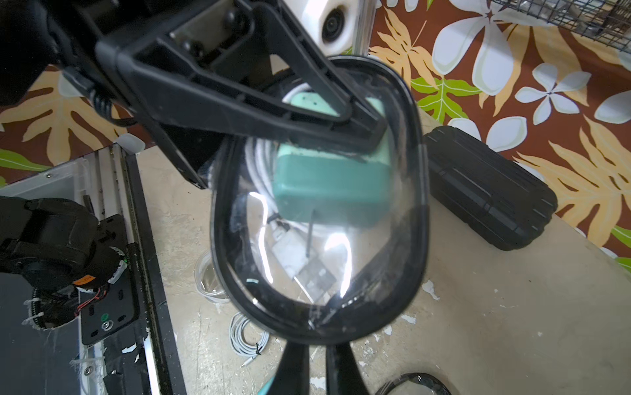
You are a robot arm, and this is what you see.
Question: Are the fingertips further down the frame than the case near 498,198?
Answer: Yes.

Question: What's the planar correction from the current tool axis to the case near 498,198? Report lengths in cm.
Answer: Shift 31.6cm to the right and 8.5cm down.

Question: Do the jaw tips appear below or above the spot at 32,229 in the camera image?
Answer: In the camera image, the jaw tips are below the spot at 32,229.

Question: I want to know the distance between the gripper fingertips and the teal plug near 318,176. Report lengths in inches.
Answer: My estimate: 2.4in.

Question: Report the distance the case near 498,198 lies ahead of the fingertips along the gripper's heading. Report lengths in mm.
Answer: Approx. 281mm.

